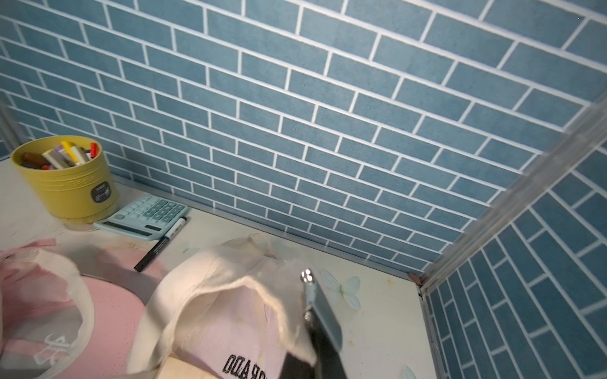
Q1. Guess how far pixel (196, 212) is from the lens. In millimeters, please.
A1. 581

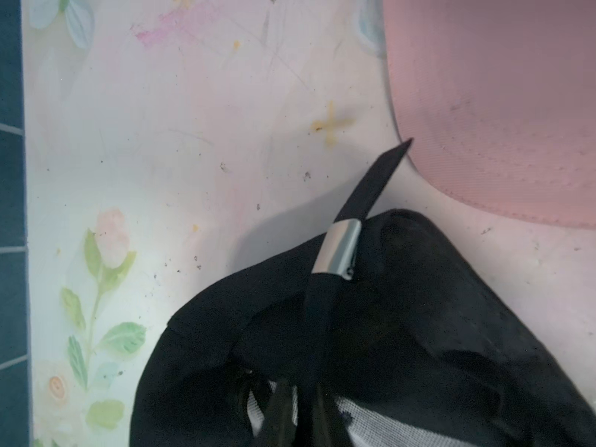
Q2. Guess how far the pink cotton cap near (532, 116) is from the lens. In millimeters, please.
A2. 107

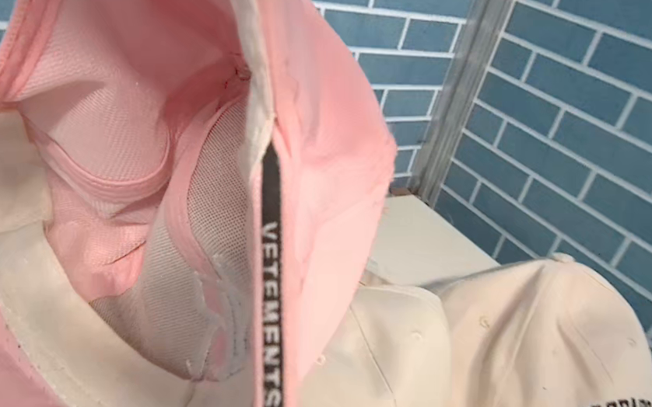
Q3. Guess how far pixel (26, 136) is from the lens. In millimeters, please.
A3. 174

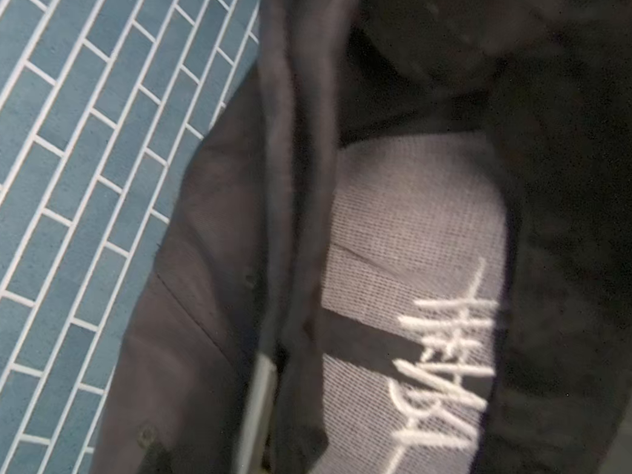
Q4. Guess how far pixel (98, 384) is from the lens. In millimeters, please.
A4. 440

